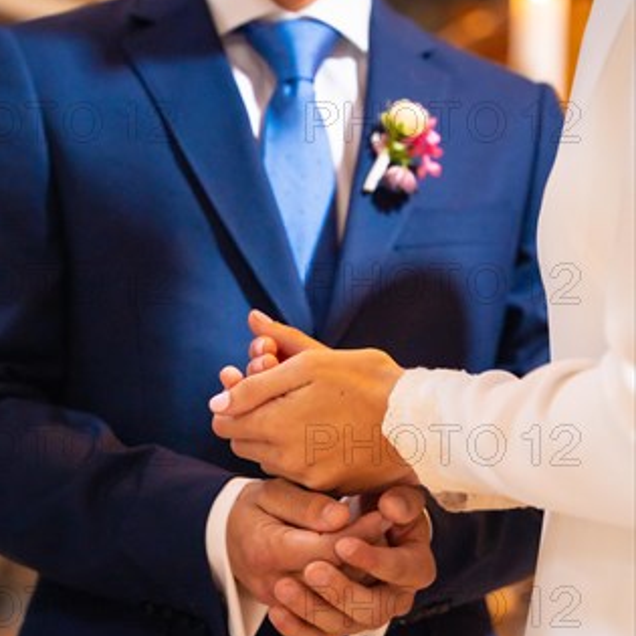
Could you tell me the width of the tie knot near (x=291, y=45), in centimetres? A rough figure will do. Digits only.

7

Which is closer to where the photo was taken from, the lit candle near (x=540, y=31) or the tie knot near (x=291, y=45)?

tie knot

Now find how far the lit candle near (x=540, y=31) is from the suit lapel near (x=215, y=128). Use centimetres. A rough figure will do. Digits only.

122

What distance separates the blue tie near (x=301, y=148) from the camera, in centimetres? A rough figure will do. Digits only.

198

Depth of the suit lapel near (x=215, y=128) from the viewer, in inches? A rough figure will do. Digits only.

77

